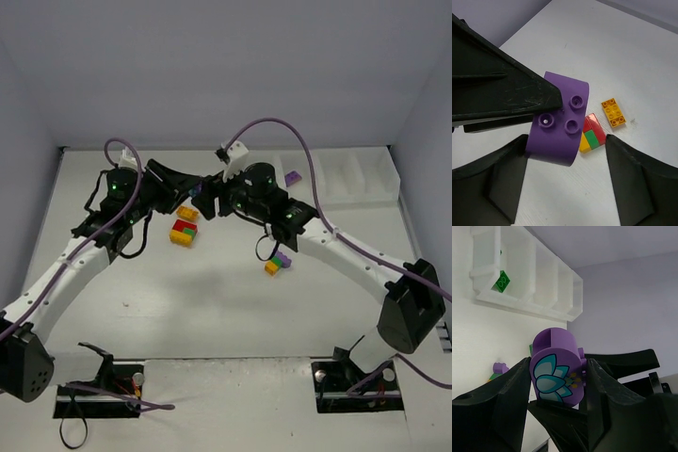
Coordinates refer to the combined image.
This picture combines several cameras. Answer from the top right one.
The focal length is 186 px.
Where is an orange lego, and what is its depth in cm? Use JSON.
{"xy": [613, 112], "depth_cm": 39.6}
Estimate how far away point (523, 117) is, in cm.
12.3
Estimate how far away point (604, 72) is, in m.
0.47
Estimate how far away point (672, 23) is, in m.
0.48
